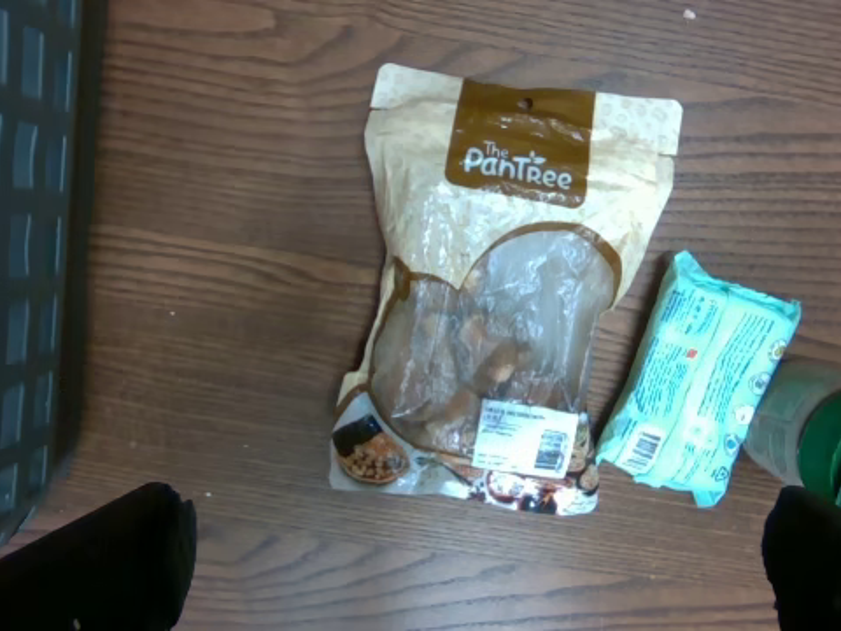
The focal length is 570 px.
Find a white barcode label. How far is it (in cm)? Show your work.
Pixel: (526, 435)
Endpoints: (478, 432), (571, 447)
Span in pixels = √((571 - 478)² + (447 - 432)²) = 94 px
Physical span ≈ 4.8 cm
Depth = focal length × physical span / span in pixels = 570 × 4.8 / 94 = 29.1 cm
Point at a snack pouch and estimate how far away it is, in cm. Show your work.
Pixel: (522, 174)
Endpoints: (476, 499), (527, 90)
Span in pixels = √((527 - 476)² + (499 - 90)²) = 412 px
Physical span ≈ 21.4 cm
Depth = focal length × physical span / span in pixels = 570 × 21.4 / 412 = 29.6 cm
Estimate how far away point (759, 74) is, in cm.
30.4
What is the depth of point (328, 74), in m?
0.296
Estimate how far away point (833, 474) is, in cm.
24.5
